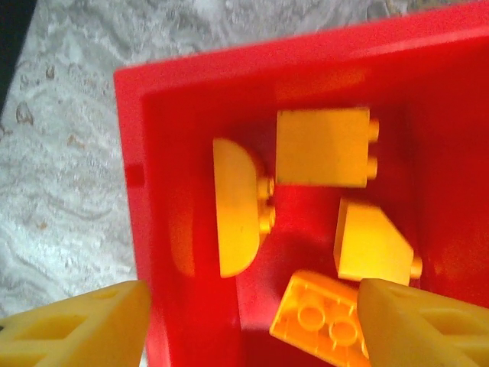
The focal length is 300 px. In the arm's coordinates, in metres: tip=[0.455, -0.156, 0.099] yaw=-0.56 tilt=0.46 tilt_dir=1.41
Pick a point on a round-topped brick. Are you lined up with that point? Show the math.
Round-topped brick: at (238, 206)
Spot straight below the gripper: (277, 244)
Error right in the image ~ -0.014 m
Error up in the image ~ 0.023 m
Image right, in the arm's axes = (cos(yaw), sin(yaw)) = (cos(-0.56), sin(-0.56)) = (0.847, -0.531)
Image up, in the arm's axes = (-sin(yaw), cos(yaw)) = (0.531, 0.847)
Move = error right * image right + error up * image up = -0.014 * (0.847, -0.531) + 0.023 * (0.531, 0.847) = (0.000, 0.027) m
Goal = tip + move = (0.455, -0.156) + (0.000, 0.027) = (0.455, -0.129) m
Distance to move = sqrt(0.000**2 + 0.027**2) = 0.027 m
Lined up (within 0.02 m)? 0.027 >= 0.02, so no
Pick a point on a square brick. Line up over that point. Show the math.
Square brick: at (325, 146)
Spot straight below the gripper: (277, 244)
Error right in the image ~ 0.024 m
Error up in the image ~ 0.049 m
Image right, in the arm's axes = (cos(yaw), sin(yaw)) = (cos(-0.56), sin(-0.56)) = (0.847, -0.531)
Image up, in the arm's axes = (-sin(yaw), cos(yaw)) = (0.531, 0.847)
Move = error right * image right + error up * image up = 0.024 * (0.847, -0.531) + 0.049 * (0.531, 0.847) = (0.046, 0.029) m
Goal = tip + move = (0.455, -0.156) + (0.046, 0.029) = (0.501, -0.127) m
Distance to move = sqrt(0.046**2 + 0.029**2) = 0.054 m
Already lined up (within 0.02 m)? 0.054 >= 0.02, so no
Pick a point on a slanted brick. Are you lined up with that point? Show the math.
Slanted brick: at (372, 243)
Spot straight below the gripper: (277, 244)
Error right in the image ~ 0.043 m
Error up in the image ~ 0.008 m
Image right, in the arm's axes = (cos(yaw), sin(yaw)) = (cos(-0.56), sin(-0.56)) = (0.847, -0.531)
Image up, in the arm's axes = (-sin(yaw), cos(yaw)) = (0.531, 0.847)
Move = error right * image right + error up * image up = 0.043 * (0.847, -0.531) + 0.008 * (0.531, 0.847) = (0.041, -0.016) m
Goal = tip + move = (0.455, -0.156) + (0.041, -0.016) = (0.496, -0.172) m
Distance to move = sqrt(0.041**2 + (-0.016)**2) = 0.044 m
Lined up (within 0.02 m)? 0.044 >= 0.02, so no
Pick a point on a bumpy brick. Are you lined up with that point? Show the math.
Bumpy brick: at (321, 319)
Spot straight below the gripper: (277, 244)
Error right in the image ~ 0.022 m
Error up in the image ~ -0.032 m
Image right, in the arm's axes = (cos(yaw), sin(yaw)) = (cos(-0.56), sin(-0.56)) = (0.847, -0.531)
Image up, in the arm's axes = (-sin(yaw), cos(yaw)) = (0.531, 0.847)
Move = error right * image right + error up * image up = 0.022 * (0.847, -0.531) + (-0.032) * (0.531, 0.847) = (0.002, -0.039) m
Goal = tip + move = (0.455, -0.156) + (0.002, -0.039) = (0.457, -0.195) m
Distance to move = sqrt(0.002**2 + (-0.039)**2) = 0.039 m
Lined up (within 0.02 m)? 0.039 >= 0.02, so no
